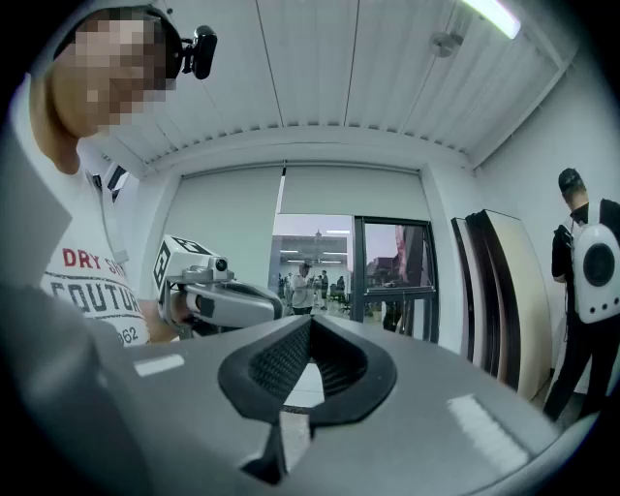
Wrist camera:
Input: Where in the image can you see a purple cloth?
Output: I can't tell, because I don't see any purple cloth.
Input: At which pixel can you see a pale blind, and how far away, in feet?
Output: column 349, row 189, 4.9 ft
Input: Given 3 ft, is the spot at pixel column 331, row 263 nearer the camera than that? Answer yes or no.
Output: no
